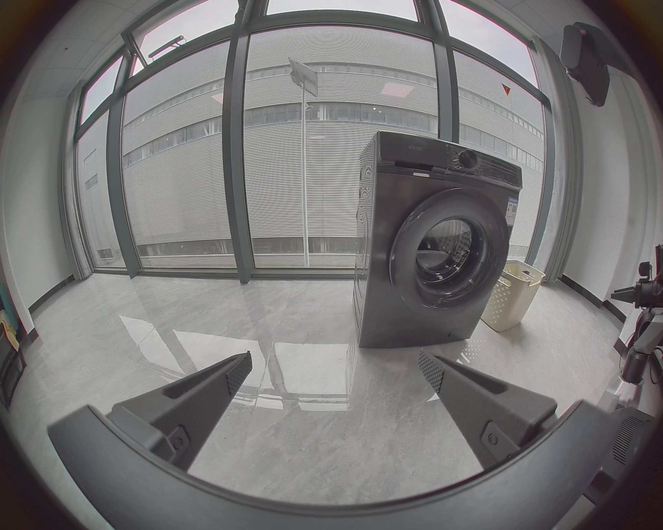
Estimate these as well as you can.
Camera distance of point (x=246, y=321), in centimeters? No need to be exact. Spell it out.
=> ninety-three centimetres
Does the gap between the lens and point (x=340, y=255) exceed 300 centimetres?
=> no
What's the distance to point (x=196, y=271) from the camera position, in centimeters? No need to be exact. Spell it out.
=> one hundred thirty-eight centimetres
